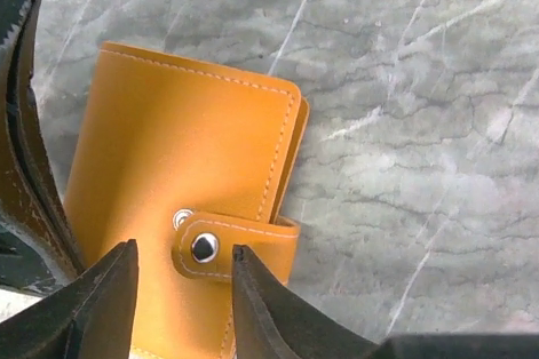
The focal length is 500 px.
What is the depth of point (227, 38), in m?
0.176
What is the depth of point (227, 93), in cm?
15.7
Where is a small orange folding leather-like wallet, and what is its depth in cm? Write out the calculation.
Location: (192, 128)
Edges: (148, 358), (217, 65)
Size in the image = √((217 - 148)² + (358 - 65)²) = 301 px
Real size ≈ 10.1 cm
Distance from the camera = focal length · real size / size in the image = 500 · 10.1 / 301 = 16.8 cm
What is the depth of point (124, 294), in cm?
12.1
